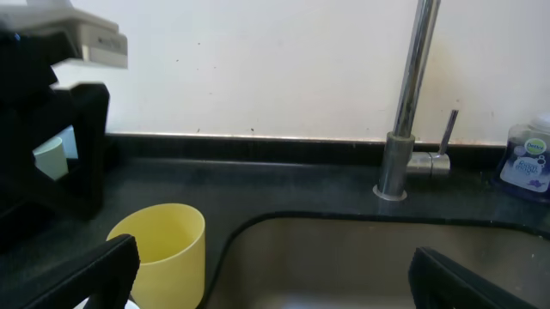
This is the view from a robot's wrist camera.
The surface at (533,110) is 0.100m above the counter.
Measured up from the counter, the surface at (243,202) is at 0.000m.
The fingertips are 0.168m off the counter.
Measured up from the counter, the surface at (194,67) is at 0.162m.
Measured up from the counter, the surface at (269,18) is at 0.236m.
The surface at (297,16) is 0.239m above the counter.
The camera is 0.243m above the counter.
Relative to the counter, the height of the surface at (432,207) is 0.000m.
